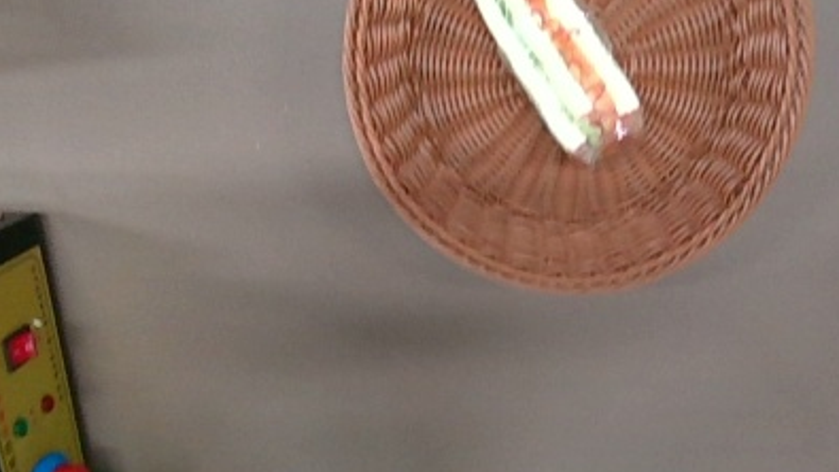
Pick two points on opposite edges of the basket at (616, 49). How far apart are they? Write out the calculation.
True size ≈ 28.9 cm
Edges: (345, 49), (812, 49)
Size in pixels = 812 - 345 = 467 px
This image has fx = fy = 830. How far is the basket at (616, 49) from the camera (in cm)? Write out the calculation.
Distance = focal length · true size / size in pixels = 830 · 28.9 / 467 = 51.4 cm
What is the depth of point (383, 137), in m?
0.541
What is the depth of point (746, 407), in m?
0.659
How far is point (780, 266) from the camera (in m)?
0.616
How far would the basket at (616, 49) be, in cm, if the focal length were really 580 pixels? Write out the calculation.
Distance = focal length · true size / size in pixels = 580 · 28.9 / 467 = 35.9 cm
